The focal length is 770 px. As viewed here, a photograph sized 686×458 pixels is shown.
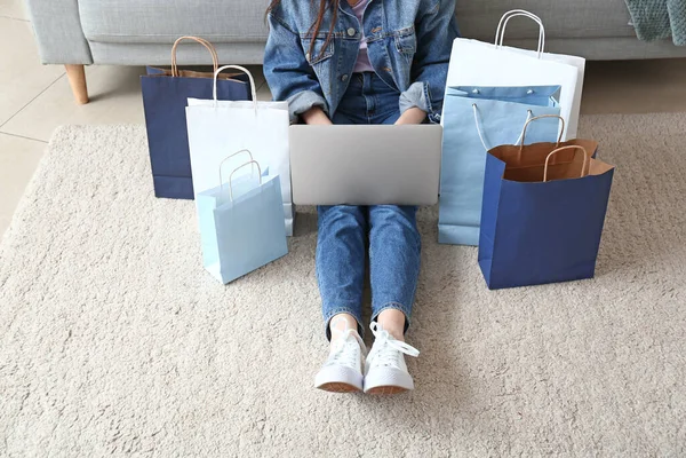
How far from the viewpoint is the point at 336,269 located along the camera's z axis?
5.17 ft

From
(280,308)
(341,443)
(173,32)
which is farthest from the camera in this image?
(173,32)

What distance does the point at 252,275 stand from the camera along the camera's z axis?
1.72m

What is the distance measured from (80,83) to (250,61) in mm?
561

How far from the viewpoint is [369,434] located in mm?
1355

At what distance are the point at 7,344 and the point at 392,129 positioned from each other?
89 cm

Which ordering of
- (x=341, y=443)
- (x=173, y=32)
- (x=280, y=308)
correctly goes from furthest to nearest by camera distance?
(x=173, y=32)
(x=280, y=308)
(x=341, y=443)

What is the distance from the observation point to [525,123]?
5.25ft

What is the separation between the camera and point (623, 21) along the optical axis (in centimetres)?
216

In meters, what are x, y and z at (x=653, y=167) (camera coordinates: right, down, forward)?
(0.81, -0.16, 2.02)

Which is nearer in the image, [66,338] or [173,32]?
[66,338]

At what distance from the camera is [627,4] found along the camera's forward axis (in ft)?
6.96

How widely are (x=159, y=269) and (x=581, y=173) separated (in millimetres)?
944

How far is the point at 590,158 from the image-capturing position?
158 cm

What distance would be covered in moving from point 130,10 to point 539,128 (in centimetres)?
118

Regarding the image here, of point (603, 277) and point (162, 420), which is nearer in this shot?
point (162, 420)

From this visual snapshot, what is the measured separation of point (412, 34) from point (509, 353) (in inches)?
30.3

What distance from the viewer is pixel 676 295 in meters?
1.63

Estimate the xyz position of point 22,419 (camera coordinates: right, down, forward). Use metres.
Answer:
(-0.58, 0.34, 1.39)

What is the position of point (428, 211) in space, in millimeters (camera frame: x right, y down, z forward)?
(211, -44, 1918)

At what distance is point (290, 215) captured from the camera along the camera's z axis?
184cm

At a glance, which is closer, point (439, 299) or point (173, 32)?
point (439, 299)

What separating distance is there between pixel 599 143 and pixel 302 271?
3.13 ft
